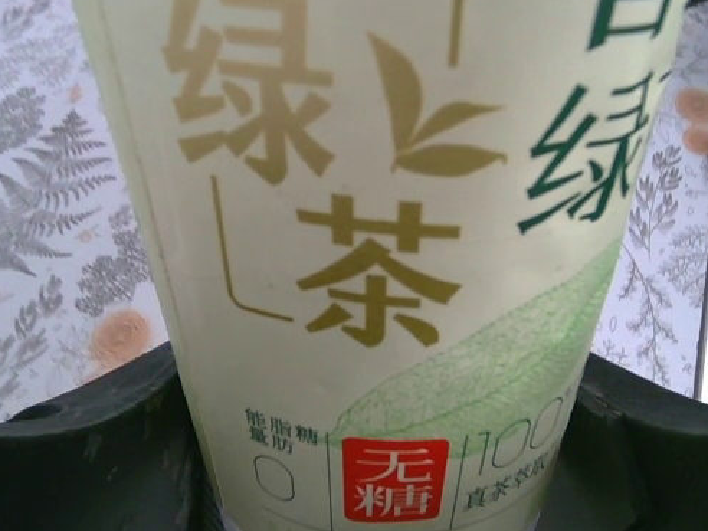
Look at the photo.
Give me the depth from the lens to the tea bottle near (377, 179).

Close to 4.9 centimeters.

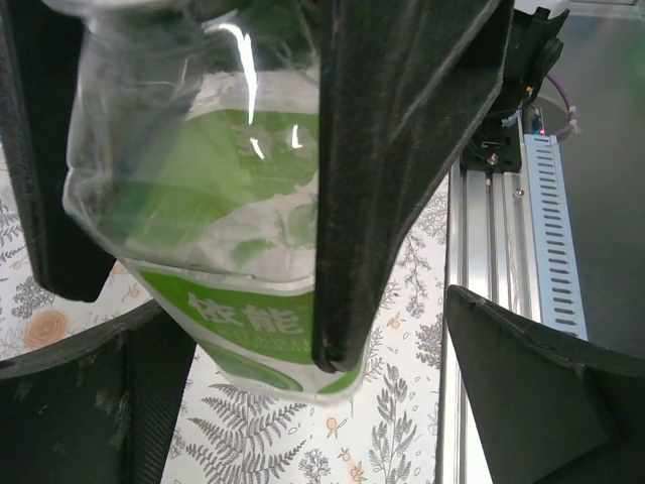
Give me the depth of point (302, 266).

Close to 6.7 centimeters.

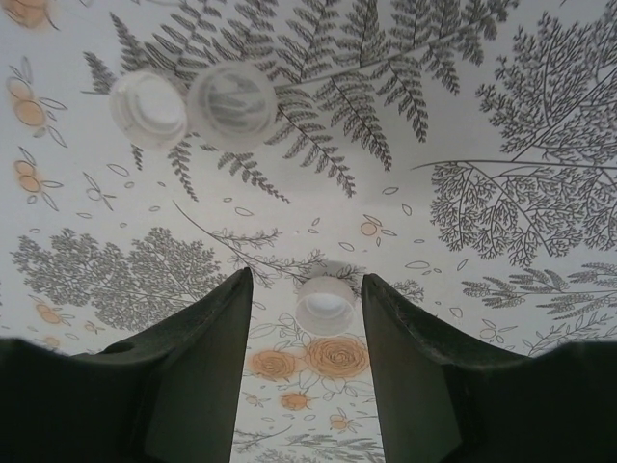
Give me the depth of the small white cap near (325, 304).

Close to 19.2 centimeters.

